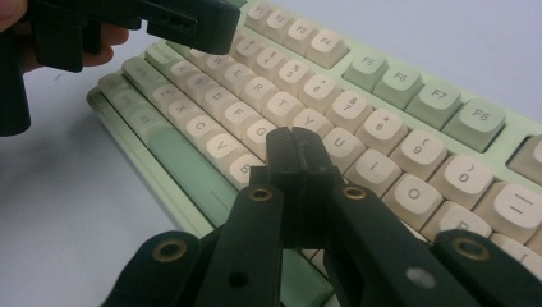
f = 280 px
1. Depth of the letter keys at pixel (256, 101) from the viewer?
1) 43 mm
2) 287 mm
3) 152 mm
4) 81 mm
3
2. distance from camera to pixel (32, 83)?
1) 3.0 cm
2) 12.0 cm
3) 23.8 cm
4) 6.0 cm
3
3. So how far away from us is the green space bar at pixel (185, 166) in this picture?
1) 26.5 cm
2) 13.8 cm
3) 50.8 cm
2
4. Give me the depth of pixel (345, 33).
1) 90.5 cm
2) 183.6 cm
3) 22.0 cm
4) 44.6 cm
3
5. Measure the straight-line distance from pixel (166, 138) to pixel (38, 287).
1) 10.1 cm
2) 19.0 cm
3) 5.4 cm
1
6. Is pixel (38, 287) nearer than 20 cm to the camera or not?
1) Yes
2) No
1
